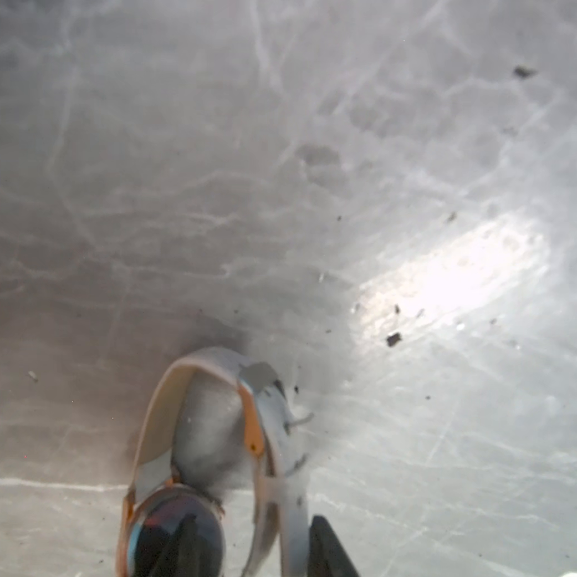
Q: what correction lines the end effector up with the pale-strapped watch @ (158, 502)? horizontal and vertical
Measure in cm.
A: left: 2.5 cm; up: 0.6 cm
